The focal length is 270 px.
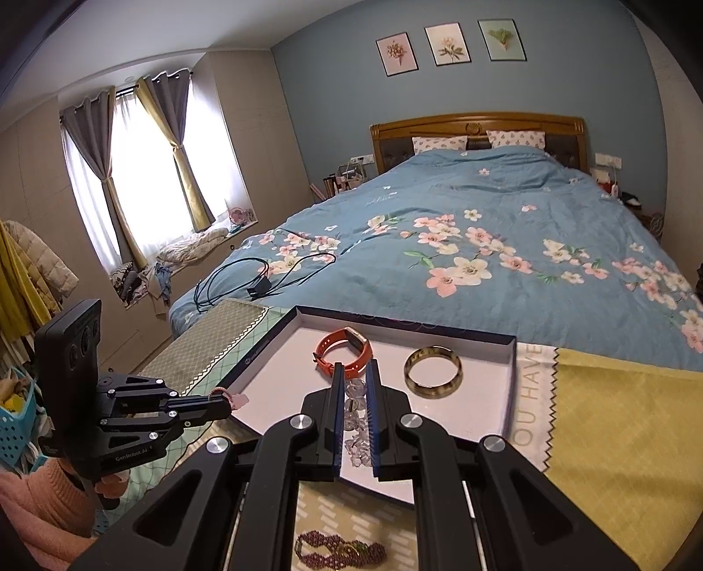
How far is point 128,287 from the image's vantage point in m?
1.512

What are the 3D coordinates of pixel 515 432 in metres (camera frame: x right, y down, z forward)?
(0.145, 0.114, 0.190)

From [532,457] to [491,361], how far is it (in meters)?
0.119

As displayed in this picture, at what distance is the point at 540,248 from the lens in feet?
1.990

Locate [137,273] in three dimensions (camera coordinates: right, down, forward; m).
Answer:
(-1.686, -0.239, 1.605)

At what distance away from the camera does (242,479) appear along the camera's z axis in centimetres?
6.5

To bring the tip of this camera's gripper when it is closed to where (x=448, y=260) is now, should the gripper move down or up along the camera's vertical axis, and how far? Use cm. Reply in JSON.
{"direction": "up", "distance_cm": 13.3}

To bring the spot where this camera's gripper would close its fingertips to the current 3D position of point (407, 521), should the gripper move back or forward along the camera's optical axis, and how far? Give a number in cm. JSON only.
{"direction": "forward", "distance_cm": 2.6}

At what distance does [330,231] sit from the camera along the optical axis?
107.6 centimetres

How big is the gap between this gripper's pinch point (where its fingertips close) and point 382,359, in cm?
18.1

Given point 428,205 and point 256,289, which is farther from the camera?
point 428,205

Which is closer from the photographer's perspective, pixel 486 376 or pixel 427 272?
pixel 486 376

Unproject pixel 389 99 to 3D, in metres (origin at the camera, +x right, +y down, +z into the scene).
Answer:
(0.310, -1.770, 1.820)

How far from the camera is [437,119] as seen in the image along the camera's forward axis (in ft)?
5.552

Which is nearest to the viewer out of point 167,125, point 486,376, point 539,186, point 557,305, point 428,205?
point 486,376

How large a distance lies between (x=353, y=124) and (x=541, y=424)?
267.0 cm

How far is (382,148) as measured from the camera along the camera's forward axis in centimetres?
207.6

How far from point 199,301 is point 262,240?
1.315 feet

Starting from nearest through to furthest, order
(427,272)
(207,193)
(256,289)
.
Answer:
1. (427,272)
2. (256,289)
3. (207,193)

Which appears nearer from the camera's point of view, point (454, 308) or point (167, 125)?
point (454, 308)

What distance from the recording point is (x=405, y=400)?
93 millimetres

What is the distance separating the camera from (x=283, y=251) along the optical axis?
1005mm

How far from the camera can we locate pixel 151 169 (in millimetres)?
1697

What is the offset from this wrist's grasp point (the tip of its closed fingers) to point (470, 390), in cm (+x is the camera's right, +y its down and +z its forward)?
(11.6, 4.9, 11.2)

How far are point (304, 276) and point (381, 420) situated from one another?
74.1 cm

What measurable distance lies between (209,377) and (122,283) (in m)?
1.895

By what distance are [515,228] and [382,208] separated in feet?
1.626
